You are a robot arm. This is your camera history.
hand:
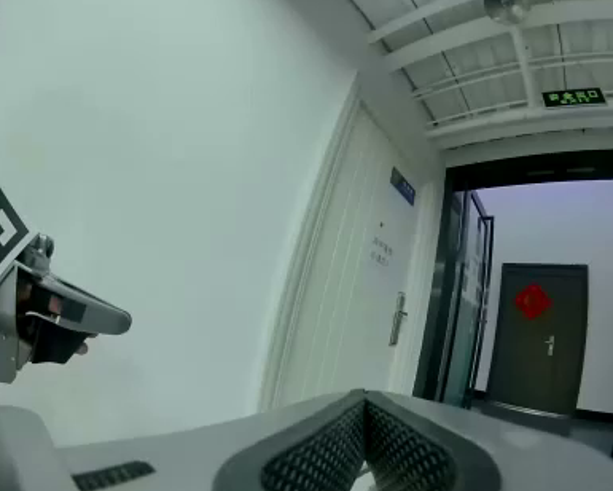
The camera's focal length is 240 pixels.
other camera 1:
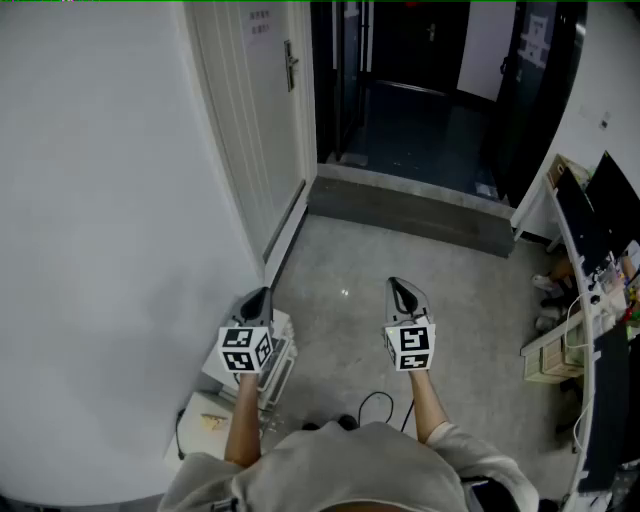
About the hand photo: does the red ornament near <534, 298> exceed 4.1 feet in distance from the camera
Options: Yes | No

Yes

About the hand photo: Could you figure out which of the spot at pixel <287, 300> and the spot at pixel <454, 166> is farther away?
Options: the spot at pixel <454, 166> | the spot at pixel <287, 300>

the spot at pixel <454, 166>

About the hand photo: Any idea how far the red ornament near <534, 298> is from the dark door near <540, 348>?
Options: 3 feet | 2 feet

3 feet

